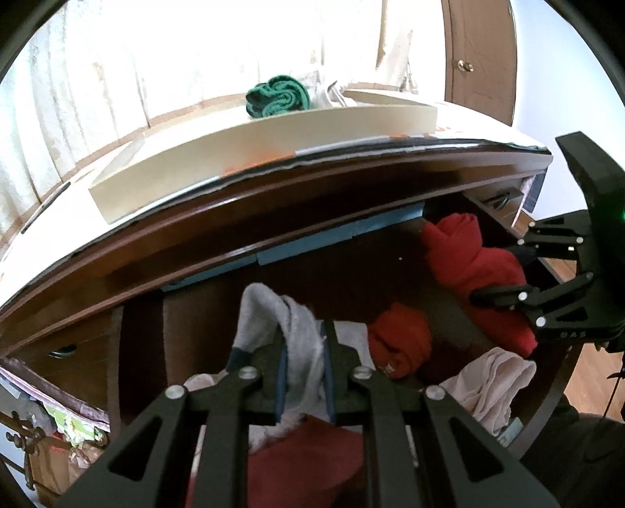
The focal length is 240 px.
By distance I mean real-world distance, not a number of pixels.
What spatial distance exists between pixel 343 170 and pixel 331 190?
16 millimetres

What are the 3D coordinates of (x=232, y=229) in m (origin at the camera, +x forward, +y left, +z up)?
(0.142, 0.045, 0.023)

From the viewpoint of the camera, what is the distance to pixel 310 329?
11.0 centimetres

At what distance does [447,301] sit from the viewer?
9.66 inches

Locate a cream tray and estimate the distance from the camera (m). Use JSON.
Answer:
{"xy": [274, 137], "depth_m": 0.135}

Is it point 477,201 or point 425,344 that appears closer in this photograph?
point 425,344

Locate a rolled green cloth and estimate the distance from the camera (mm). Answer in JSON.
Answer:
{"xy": [277, 96], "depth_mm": 208}

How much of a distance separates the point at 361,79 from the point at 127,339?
85.3 centimetres

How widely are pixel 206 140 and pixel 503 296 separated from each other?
228mm

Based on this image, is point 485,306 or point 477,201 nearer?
point 485,306

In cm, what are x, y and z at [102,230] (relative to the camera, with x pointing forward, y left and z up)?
(10.8, 12.7, 2.3)

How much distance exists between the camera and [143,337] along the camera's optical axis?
0.184 m

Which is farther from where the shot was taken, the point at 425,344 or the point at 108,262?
the point at 425,344

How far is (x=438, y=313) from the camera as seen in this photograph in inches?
9.32

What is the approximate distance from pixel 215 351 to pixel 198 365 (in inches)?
0.95

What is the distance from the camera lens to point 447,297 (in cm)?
24.9

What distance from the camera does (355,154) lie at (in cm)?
15.0

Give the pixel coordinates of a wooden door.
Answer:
(481, 59)

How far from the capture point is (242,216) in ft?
0.450

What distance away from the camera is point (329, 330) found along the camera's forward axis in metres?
0.110

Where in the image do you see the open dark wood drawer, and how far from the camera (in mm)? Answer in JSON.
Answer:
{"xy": [332, 274], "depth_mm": 287}
